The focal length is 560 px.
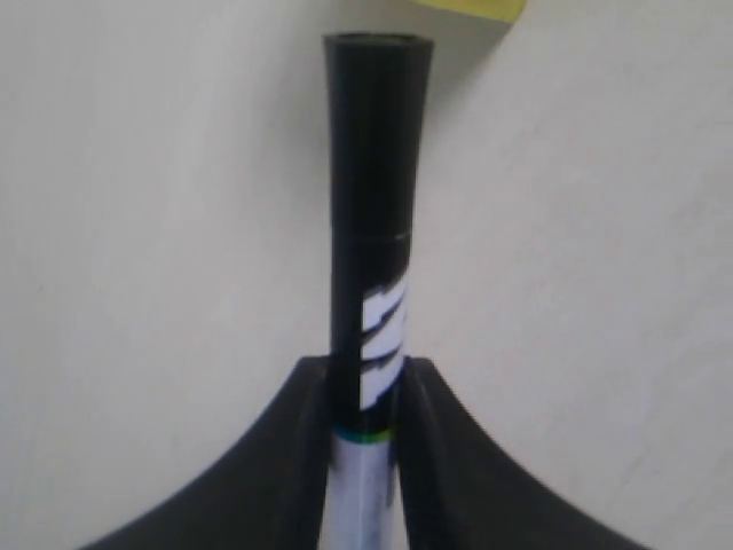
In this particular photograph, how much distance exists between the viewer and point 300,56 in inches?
7.59

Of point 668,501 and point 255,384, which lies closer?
point 668,501

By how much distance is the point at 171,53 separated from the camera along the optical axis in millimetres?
228

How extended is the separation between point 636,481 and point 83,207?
0.27 meters

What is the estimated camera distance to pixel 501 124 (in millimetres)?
159

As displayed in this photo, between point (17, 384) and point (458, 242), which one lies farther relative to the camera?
point (17, 384)

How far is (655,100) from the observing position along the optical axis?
0.448 feet

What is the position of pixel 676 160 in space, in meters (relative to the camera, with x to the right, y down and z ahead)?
(0.075, -0.021, 0.137)

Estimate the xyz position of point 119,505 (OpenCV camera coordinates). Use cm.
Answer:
(-15.0, 15.7, 34.8)

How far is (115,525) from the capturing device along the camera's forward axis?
0.36 meters

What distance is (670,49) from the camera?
5.22 inches

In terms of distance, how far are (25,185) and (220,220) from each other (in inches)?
6.11

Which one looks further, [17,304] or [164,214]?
[17,304]

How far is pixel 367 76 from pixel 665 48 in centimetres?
9.4

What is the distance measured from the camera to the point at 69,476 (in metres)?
0.38

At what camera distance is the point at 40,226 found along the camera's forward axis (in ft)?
1.05

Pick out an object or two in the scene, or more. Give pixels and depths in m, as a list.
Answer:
- marker (377, 206): 0.083 m

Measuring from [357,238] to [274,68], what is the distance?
0.13 meters
